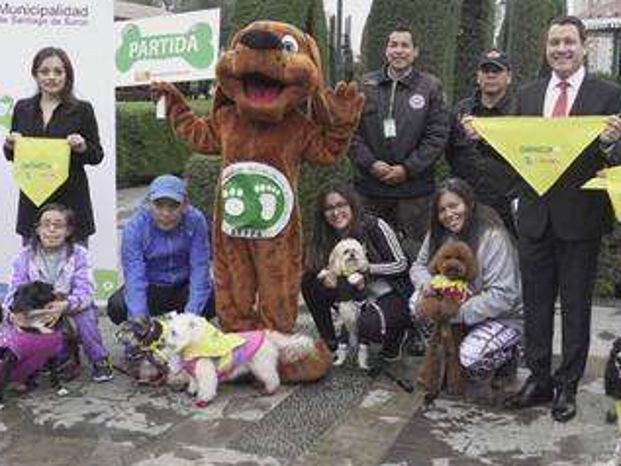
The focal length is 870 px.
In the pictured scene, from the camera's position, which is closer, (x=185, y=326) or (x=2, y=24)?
(x=185, y=326)

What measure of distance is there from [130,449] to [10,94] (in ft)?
10.8

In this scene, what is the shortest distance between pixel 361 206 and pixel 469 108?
0.94 m

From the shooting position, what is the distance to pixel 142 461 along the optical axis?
3828mm

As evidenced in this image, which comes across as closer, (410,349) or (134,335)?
(134,335)

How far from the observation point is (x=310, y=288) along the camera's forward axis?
5.05 metres

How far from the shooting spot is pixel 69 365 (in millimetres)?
5009

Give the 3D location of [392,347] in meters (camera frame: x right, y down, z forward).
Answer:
(0.49, 0.67, 5.10)

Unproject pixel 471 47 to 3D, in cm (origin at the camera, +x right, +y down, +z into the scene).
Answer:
(188, -217, 1007)

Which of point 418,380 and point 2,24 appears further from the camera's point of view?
point 2,24

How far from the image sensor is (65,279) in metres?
4.91

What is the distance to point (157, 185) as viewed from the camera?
5.01m

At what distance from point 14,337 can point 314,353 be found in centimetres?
153

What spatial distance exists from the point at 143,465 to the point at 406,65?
2.79 metres

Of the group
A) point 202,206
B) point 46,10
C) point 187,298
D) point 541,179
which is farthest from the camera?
point 202,206

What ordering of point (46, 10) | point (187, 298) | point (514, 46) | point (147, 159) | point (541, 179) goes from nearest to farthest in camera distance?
point (541, 179)
point (187, 298)
point (46, 10)
point (147, 159)
point (514, 46)

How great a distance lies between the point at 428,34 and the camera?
8.23 meters

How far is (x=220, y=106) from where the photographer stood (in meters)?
4.90

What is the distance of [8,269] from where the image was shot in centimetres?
646

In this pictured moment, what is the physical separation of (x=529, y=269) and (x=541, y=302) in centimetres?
18

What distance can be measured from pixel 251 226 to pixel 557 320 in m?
2.52

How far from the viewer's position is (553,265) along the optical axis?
4221mm

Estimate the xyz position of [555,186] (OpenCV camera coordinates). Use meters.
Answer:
(1.16, -0.22, 4.02)
